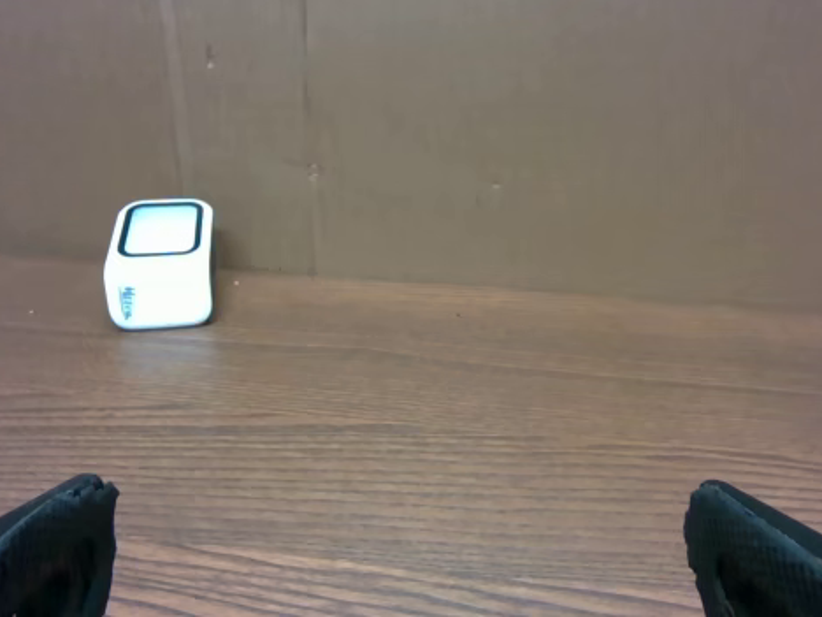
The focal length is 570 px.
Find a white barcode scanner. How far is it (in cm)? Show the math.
Position in the image: (160, 250)
Opposite edges: (106, 264), (211, 264)
Size in the image = 211 - 106 = 105 px
Physical size ~ 9.0 cm
Depth = focal length * physical size / size in the image = 570 * 9.0 / 105 = 48.9 cm
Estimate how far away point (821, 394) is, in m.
0.465
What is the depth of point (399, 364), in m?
0.484
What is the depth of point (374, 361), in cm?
48.9
